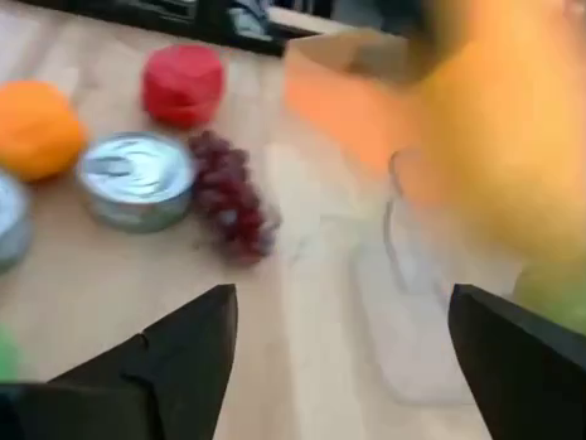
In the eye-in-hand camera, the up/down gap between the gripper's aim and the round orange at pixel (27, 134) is 1.8 cm up.
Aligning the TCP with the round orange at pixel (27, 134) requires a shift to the left.
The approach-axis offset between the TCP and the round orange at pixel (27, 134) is 19.6 cm.
